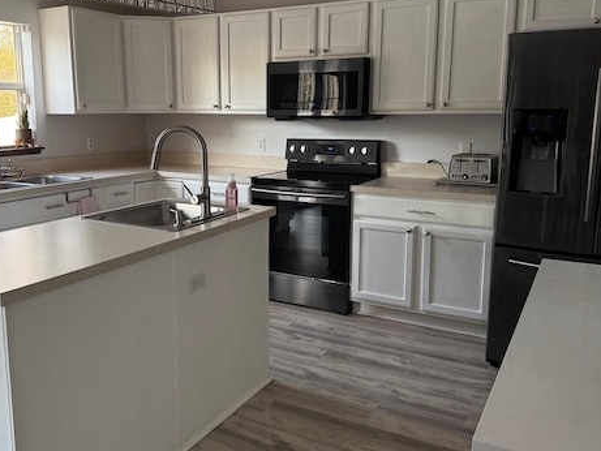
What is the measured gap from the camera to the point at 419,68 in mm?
3685

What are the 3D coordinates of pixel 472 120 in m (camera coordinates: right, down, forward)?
(1.14, -0.70, 3.89)

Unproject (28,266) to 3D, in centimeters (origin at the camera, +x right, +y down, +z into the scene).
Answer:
(-84, 13, 171)

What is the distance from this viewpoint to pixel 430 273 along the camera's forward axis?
361 centimetres

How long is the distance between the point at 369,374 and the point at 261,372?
23.5 inches

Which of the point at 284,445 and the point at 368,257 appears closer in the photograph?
the point at 284,445

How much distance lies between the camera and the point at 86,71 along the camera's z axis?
4.09 m

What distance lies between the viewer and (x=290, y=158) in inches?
176

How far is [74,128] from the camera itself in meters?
4.45

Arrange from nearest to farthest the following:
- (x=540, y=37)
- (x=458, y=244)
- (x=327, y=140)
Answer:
(x=540, y=37)
(x=458, y=244)
(x=327, y=140)

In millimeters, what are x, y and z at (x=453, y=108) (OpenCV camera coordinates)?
(955, -736, 3652)

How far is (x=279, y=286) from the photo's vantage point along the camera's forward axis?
4094 mm

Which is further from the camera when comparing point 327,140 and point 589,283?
point 327,140

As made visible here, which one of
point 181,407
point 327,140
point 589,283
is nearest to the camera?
point 589,283

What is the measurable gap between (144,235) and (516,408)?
1.50 metres

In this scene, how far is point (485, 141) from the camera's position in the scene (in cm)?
388

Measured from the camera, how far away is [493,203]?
336cm

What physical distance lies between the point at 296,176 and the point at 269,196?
12.4 inches

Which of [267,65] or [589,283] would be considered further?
[267,65]

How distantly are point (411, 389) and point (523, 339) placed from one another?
171 cm

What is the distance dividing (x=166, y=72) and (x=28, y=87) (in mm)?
1053

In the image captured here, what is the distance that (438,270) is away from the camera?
141 inches

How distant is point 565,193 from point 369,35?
164cm
